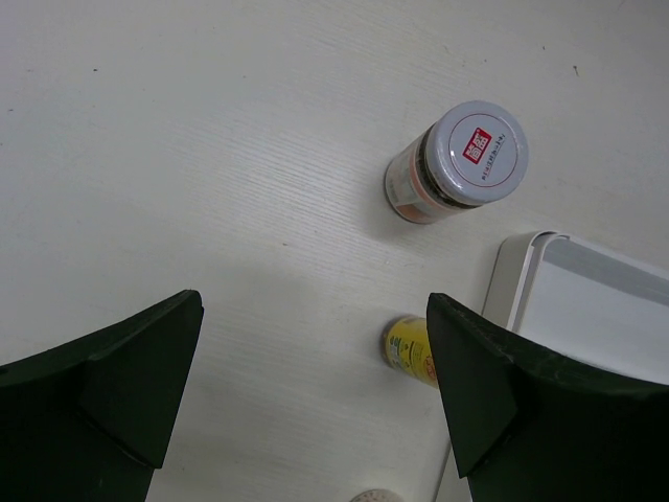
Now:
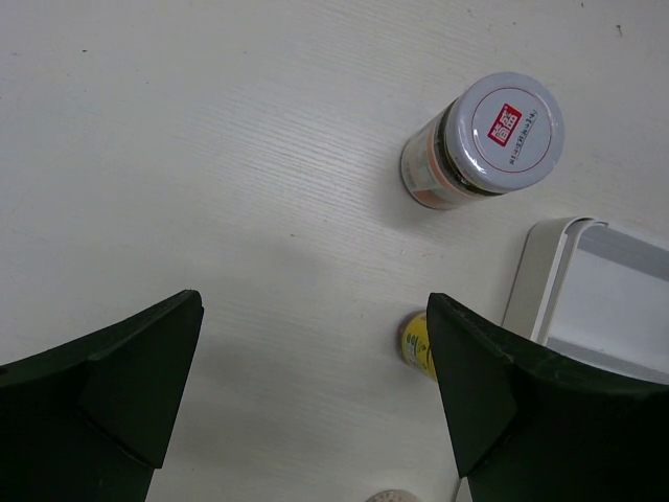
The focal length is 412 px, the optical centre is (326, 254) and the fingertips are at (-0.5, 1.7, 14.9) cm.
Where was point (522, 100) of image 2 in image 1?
[491, 125]
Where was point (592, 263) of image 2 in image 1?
[556, 273]
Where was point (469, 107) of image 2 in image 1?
[446, 129]
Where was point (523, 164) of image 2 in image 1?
[493, 180]
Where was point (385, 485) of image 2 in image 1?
[369, 485]
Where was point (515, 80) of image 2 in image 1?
[486, 107]
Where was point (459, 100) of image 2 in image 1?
[437, 124]
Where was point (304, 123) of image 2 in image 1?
[297, 142]
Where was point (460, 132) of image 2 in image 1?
[438, 151]
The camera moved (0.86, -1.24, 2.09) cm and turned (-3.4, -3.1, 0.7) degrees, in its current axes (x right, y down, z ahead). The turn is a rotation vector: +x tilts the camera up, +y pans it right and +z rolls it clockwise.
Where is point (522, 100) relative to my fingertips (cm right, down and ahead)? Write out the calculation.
Same point in image 1: (491, 125)
Lens distortion: small
Corrected for the turn = (491, 125) rotated by (3.4, 3.1, -0.7) degrees = (519, 92)
Parallax in y = 92 - 100 = -8 px, too small to triangulate
Depth by eye ≈ 20.8 cm
Right of the camera ≈ 10.0 cm
Down from the camera ≈ -7.9 cm
Offset = (right, down, depth) - fingertips = (10.0, -7.9, 20.8) - (-0.5, 1.7, 14.9) = (10.5, -9.6, 5.9) cm
Between the fingers? no
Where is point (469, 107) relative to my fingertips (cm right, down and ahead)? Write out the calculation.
Same point in image 1: (446, 129)
Lens distortion: small
Corrected for the turn = (446, 129) rotated by (3.4, 3.1, -0.7) degrees = (472, 98)
Parallax in y = 98 - 107 = -9 px, too small to triangulate
Depth by eye ≈ 20.5 cm
Right of the camera = (x - centre x) × depth / focal length = (469 - 326) × 20.5 / 412 = 7.1 cm
Down from the camera = (y - centre y) × depth / focal length = (107 - 254) × 20.5 / 412 = -7.3 cm
Offset = (right, down, depth) - fingertips = (7.1, -7.3, 20.5) - (-0.5, 1.7, 14.9) = (7.6, -9.0, 5.6) cm
Between the fingers? no
